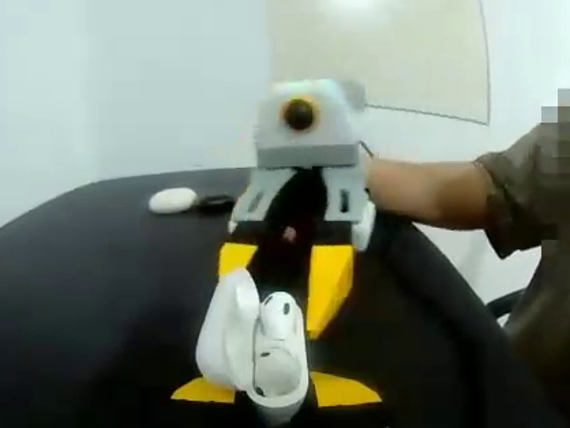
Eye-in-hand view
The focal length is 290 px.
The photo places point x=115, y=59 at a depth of 57.9 cm.
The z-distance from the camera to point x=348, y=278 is 14.2 cm.
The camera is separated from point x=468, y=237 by 69.7 cm.
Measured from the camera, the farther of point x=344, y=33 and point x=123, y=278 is point x=344, y=33.
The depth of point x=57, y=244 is 26.7 cm.
